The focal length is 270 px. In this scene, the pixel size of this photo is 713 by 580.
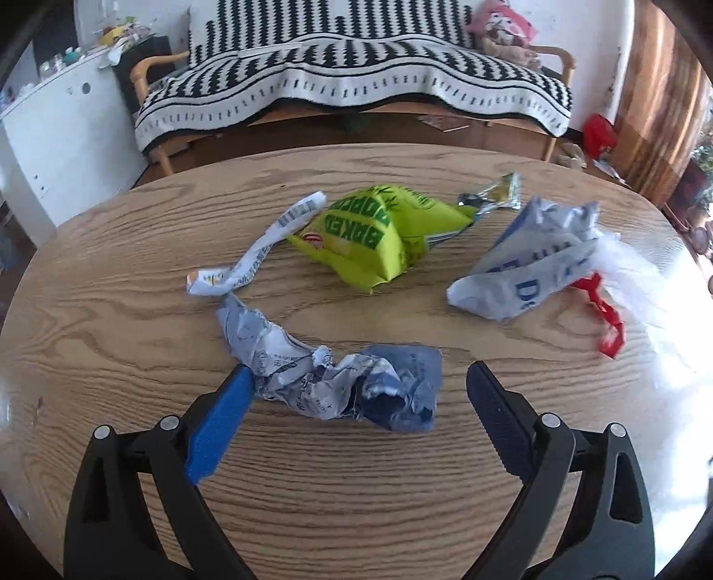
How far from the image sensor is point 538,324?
0.144m

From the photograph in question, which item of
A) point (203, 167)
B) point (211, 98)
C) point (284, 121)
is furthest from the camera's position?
point (284, 121)

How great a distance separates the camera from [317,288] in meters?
0.162

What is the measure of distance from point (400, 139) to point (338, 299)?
4.036 feet

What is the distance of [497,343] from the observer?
14.0 centimetres

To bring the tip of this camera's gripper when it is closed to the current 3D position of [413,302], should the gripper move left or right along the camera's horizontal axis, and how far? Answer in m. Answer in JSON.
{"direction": "right", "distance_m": 0.032}

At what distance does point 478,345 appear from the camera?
0.456ft

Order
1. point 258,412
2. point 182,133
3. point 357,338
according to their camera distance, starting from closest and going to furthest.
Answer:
point 258,412 → point 357,338 → point 182,133

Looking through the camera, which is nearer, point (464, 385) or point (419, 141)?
point (464, 385)

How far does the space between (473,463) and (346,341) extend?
0.093 meters

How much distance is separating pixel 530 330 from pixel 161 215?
0.322 m

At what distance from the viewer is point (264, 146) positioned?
112.0 cm

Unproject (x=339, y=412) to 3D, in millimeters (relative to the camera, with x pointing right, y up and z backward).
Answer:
(-7, -48, -100)

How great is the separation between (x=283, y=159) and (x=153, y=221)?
0.477 feet

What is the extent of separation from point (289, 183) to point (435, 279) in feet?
0.488

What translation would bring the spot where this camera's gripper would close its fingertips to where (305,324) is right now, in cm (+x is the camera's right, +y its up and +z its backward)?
(-2.8, 1.5, -1.8)

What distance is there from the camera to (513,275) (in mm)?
121

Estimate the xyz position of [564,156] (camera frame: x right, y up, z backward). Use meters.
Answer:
(1.220, 0.779, -1.123)

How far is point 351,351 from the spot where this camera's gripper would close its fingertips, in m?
0.010

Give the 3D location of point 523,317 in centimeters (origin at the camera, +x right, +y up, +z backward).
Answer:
(10.4, -1.8, -14.7)

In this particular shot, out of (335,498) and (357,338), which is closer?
(335,498)

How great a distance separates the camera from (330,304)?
0.510 ft

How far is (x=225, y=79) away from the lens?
0.595 metres

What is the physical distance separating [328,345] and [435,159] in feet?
0.682

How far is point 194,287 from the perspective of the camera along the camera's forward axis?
0.144m

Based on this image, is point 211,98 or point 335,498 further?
point 211,98

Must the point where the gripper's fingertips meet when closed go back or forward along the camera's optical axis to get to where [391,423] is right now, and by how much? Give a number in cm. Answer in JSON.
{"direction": "back", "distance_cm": 3.5}
